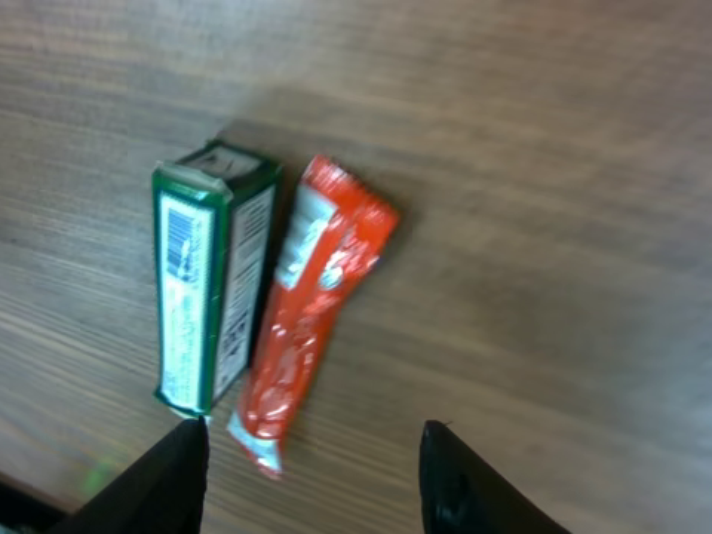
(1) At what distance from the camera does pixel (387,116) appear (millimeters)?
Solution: Approximately 138 millimeters.
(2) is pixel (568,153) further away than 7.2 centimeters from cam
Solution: yes
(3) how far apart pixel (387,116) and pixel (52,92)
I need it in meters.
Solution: That's roughly 0.122 meters.
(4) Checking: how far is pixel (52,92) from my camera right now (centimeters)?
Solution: Somewhere near 16.2 centimeters.
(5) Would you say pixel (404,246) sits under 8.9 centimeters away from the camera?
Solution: no
